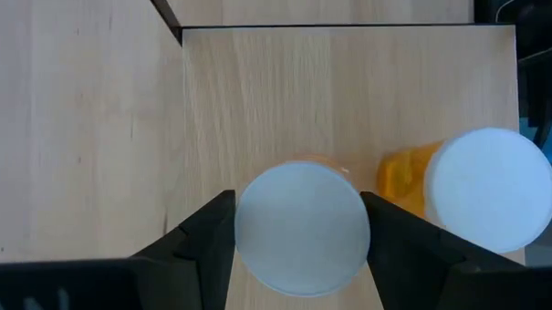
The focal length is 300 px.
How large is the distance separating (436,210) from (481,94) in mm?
110

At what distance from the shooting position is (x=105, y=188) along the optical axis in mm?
213

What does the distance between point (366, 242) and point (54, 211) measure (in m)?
0.225

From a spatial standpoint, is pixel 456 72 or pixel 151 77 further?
pixel 151 77

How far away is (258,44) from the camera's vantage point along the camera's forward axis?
0.565 feet

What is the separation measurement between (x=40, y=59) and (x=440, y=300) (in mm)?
279

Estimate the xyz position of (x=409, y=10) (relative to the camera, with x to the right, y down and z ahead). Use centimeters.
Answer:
(10.0, -10.9, 22.3)

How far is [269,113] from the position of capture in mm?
171

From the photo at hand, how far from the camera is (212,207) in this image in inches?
3.59

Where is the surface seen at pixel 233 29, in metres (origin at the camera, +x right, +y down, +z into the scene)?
(-0.025, -0.073, 0.173)

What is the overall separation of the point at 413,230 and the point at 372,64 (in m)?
0.124

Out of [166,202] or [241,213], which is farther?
[166,202]

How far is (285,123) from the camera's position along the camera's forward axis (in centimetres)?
17.1

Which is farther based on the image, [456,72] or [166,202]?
[166,202]

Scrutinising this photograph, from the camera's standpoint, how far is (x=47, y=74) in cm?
21.5

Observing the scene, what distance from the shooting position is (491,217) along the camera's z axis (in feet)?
0.339

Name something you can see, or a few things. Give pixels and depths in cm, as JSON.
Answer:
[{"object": "white cap", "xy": [303, 232], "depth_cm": 9.3}]

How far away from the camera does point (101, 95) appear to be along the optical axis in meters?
0.215
